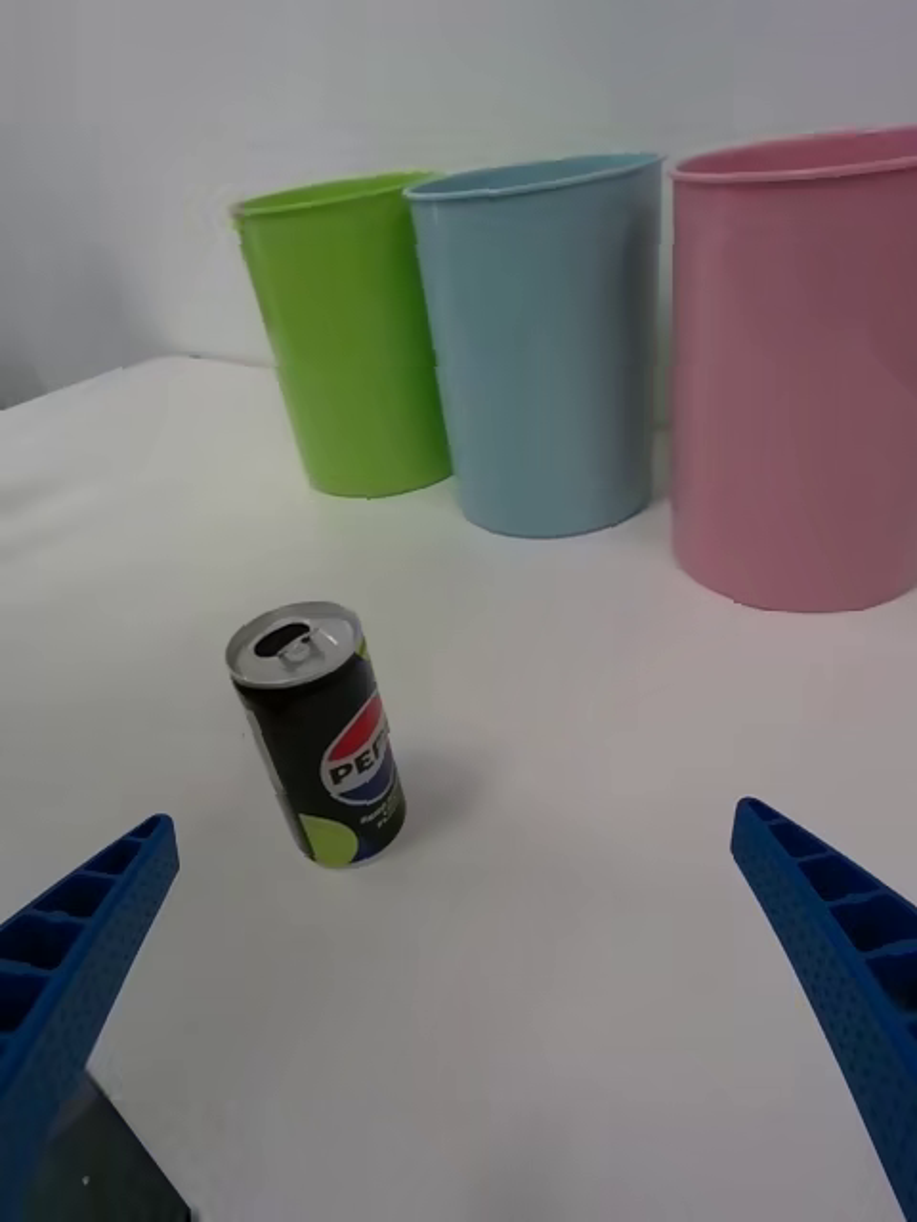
the aluminum can @ (319, 736) z-depth = 279 millimetres
estimated width of the aluminum can @ (319, 736) = 50 millimetres
the aluminum can @ (319, 736) estimated length = 112 millimetres
